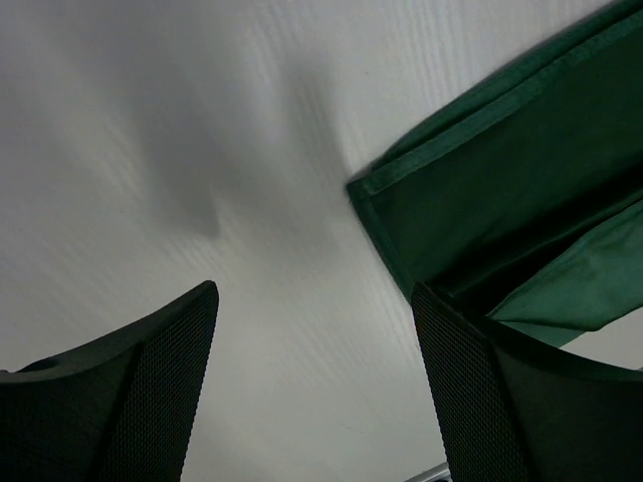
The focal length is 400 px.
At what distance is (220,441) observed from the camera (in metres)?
0.236

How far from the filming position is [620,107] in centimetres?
17.9

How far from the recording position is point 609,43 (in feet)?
0.531

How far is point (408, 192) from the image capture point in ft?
0.574

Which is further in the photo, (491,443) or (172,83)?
(172,83)

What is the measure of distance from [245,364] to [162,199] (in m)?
0.100

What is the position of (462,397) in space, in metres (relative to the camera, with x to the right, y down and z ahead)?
(0.036, 0.039, 0.100)

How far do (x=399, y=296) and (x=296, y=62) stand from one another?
0.126 meters

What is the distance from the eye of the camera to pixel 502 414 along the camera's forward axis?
7.9 centimetres

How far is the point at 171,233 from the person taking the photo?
0.538 feet

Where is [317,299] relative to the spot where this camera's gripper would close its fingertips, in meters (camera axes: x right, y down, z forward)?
(0.001, 0.010, 0.049)

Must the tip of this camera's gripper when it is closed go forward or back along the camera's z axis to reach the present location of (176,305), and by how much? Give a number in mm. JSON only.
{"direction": "back", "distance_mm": 32}

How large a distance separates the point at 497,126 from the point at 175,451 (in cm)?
17.0

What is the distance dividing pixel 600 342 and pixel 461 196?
18.5cm

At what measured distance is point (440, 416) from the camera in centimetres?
11.8

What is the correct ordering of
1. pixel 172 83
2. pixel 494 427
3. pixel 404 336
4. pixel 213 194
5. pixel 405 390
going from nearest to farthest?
1. pixel 494 427
2. pixel 172 83
3. pixel 213 194
4. pixel 404 336
5. pixel 405 390

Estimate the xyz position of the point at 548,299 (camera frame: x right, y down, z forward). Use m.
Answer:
(0.118, 0.030, 0.205)

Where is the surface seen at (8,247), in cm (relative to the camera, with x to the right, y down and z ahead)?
(-12.2, 0.2, 15.1)

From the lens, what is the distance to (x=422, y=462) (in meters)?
0.302

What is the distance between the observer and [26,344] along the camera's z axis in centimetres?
17.4

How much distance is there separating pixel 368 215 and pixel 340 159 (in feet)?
0.095

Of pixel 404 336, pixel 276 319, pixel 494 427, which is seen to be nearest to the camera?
pixel 494 427

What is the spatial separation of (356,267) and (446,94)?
87 millimetres

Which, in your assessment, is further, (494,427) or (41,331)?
(41,331)

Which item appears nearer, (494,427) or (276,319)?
(494,427)

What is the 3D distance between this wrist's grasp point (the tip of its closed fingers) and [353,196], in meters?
0.048

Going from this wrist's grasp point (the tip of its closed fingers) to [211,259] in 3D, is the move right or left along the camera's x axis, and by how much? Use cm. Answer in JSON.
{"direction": "left", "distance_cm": 4.6}
